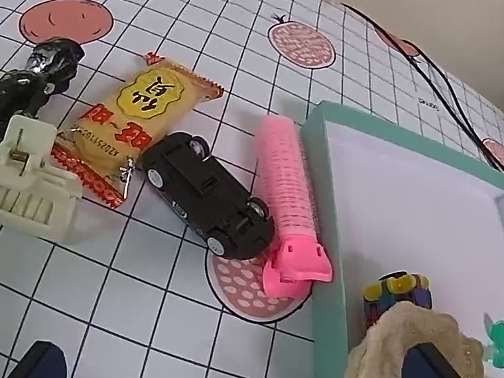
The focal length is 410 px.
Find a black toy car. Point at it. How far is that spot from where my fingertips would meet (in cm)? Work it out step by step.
Where the fingertips would meet: pixel (230, 338), depth ≈ 13.1 cm
Black toy car: pixel (201, 191), depth ≈ 19.3 cm
Forward = object depth − fingertip depth = 19.3 − 13.1 = 6.2 cm
Right of the fingertips ≈ -1.3 cm
Down from the fingertips ≈ -5.4 cm
Straight-line distance = √(forward² + right² + down²) = √(6.2² + (-1.3)² + (-5.4)²) = 8.3 cm
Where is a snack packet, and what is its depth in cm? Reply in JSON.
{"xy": [102, 144], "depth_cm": 18.8}
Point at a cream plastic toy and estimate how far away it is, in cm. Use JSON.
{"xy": [18, 186], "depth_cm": 14.3}
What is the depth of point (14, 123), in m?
0.152
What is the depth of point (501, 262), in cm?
29.7
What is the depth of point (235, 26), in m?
0.306
